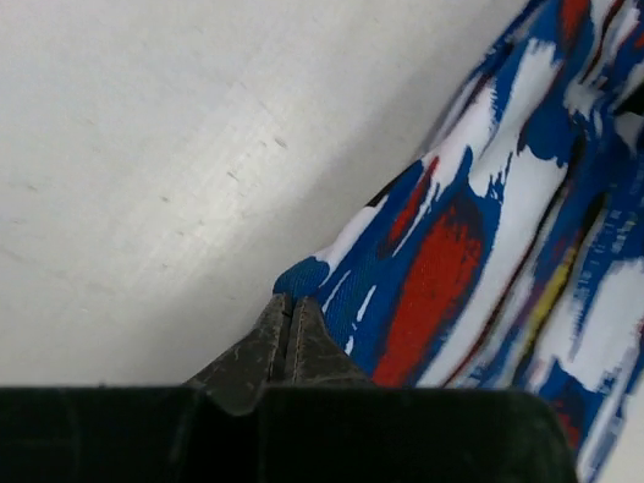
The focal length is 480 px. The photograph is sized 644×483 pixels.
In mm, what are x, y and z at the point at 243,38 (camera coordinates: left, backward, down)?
(42, -261, -110)

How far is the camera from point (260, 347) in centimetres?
9.9

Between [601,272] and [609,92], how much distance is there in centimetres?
11.5

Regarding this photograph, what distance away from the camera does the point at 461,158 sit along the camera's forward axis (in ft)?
0.80

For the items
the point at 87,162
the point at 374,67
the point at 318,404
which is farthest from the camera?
the point at 374,67

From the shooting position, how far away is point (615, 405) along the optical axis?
28.9cm

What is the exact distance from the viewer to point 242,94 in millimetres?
257

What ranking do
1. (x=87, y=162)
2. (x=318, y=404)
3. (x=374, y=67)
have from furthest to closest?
(x=374, y=67) → (x=87, y=162) → (x=318, y=404)

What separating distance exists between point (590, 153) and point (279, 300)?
0.26 meters

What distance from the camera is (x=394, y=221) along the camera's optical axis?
0.751ft

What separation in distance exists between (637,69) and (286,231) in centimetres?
24.4

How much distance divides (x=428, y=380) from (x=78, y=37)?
0.25 meters

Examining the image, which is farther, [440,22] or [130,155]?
[440,22]

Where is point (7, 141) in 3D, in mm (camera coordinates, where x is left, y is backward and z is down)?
(148, -223, -47)

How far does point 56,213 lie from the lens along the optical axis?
0.23 m

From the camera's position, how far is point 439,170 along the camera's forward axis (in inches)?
9.40

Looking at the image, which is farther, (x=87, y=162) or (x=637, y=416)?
(x=637, y=416)

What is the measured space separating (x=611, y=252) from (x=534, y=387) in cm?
10.1

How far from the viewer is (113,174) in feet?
0.77

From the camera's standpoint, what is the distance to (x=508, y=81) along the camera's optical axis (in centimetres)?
26.0

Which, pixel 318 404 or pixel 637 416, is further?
pixel 637 416

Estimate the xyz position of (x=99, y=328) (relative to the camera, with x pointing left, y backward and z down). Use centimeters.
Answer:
(10.6, -22.5, 4.1)

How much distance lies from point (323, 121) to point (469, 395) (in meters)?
0.25
